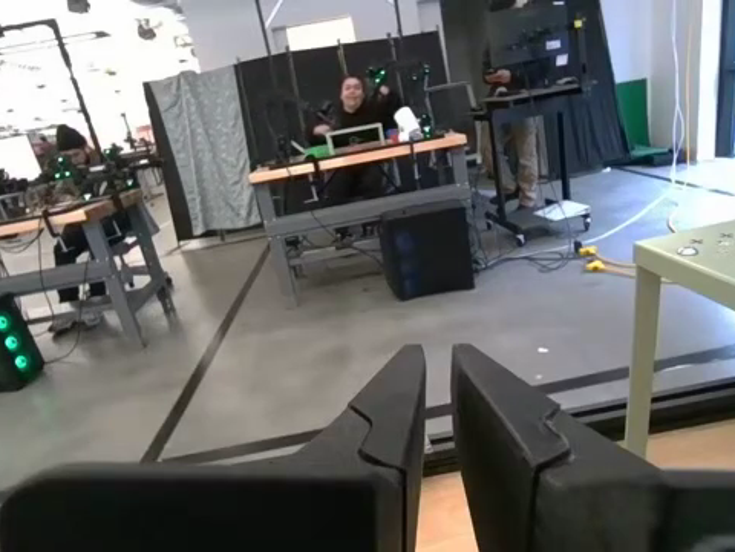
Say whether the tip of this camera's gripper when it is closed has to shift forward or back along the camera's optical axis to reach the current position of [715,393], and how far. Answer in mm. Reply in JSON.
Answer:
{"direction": "forward", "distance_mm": 230}

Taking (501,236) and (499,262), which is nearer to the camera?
(499,262)

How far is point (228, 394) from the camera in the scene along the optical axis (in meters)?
2.16

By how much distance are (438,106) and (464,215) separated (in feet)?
2.77

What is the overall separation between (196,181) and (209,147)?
33.8 centimetres

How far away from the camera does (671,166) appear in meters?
4.20

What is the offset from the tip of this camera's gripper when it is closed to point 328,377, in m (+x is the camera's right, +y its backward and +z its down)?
(-0.180, -2.034, 0.418)

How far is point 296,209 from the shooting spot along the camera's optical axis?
3.13m

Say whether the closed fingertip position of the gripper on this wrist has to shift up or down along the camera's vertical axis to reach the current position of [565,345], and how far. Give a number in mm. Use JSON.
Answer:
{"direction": "down", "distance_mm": 267}

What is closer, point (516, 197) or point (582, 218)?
point (582, 218)

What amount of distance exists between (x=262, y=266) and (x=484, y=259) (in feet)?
5.83

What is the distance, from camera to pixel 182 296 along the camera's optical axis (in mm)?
3597

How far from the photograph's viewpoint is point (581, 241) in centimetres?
303.0

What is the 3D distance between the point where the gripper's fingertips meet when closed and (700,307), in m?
2.27

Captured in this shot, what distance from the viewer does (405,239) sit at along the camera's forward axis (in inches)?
106.79

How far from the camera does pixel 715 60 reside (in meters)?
4.06

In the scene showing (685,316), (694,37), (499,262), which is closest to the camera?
(685,316)

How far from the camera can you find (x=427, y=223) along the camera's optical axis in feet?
8.75

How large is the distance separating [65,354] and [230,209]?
7.006 ft

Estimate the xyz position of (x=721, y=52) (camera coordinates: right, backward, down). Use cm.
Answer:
(300.3, -404.6, -188.9)

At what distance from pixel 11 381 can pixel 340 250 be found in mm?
1957

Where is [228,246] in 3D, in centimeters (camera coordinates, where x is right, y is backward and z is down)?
(-130.9, -477.3, -28.4)

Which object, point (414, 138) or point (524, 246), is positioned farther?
point (524, 246)

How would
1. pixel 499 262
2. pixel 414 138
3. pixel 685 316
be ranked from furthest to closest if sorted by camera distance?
pixel 499 262 → pixel 414 138 → pixel 685 316

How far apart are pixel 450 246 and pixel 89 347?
2199mm

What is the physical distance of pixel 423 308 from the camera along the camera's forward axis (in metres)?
2.63

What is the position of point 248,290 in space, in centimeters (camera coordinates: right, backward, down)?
(-80.6, -342.9, 9.9)
